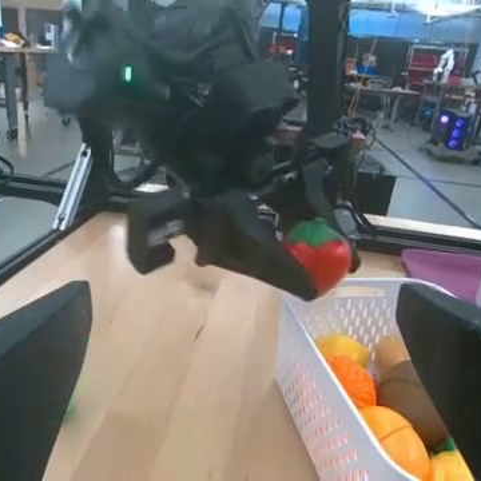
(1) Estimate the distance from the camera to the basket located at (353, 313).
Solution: 37 centimeters
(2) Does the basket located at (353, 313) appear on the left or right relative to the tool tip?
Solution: right
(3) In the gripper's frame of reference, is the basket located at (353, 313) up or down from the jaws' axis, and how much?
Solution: down by 13 centimeters
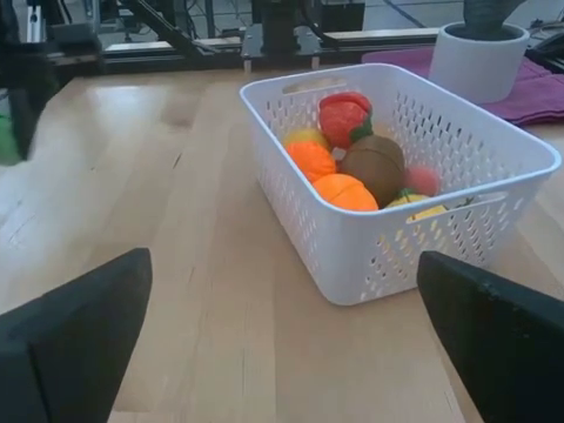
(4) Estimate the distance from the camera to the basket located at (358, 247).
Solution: 20 centimeters
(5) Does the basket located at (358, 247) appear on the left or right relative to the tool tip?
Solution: right
